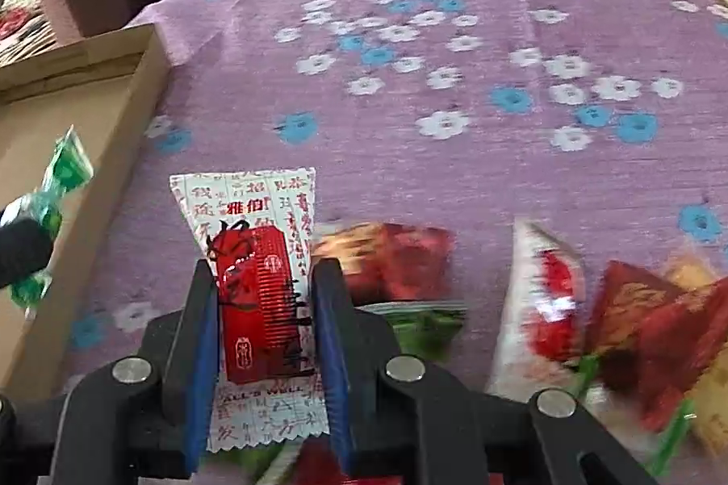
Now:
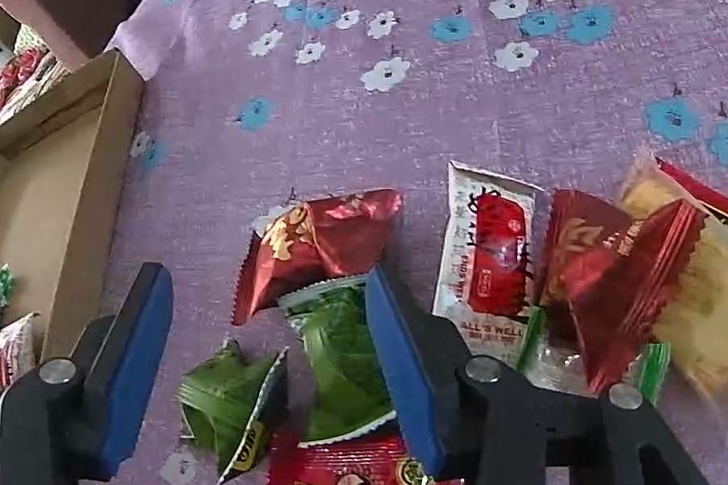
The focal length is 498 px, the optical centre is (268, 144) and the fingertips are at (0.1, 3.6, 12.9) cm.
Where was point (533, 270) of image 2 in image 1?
[579, 326]
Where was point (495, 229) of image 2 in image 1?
[553, 283]
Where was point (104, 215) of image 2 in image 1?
[112, 188]
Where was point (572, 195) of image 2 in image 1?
[622, 267]
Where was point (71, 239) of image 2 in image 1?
[82, 204]
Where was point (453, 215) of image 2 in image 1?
[521, 264]
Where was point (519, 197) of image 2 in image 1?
[570, 260]
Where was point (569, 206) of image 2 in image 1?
[621, 275]
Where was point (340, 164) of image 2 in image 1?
[390, 196]
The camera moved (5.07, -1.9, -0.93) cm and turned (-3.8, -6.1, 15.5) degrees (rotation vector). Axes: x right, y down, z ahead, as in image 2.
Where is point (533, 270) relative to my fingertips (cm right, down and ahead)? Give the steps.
Match in image 1: (579, 326)
Lens distortion: too large to triangulate
Depth by eye: about 14.2 cm
Right of the camera: about 8.6 cm
Down from the camera: about 4.1 cm
From the fingertips = (right, down, depth) - fingertips = (8.6, 4.1, 14.2) - (0.1, 3.6, 12.9) = (8.5, 0.5, 1.3) cm
Between the fingers? no
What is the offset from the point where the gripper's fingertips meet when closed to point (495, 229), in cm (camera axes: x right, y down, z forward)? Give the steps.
Match in image 1: (553, 283)
Lens distortion: too large to triangulate
Depth by eye: about 15.0 cm
Right of the camera: about 7.5 cm
Down from the camera: about 2.8 cm
From the fingertips = (right, down, depth) - fingertips = (7.5, 2.8, 15.0) - (0.1, 3.6, 12.9) = (7.4, -0.8, 2.1) cm
Between the fingers? no
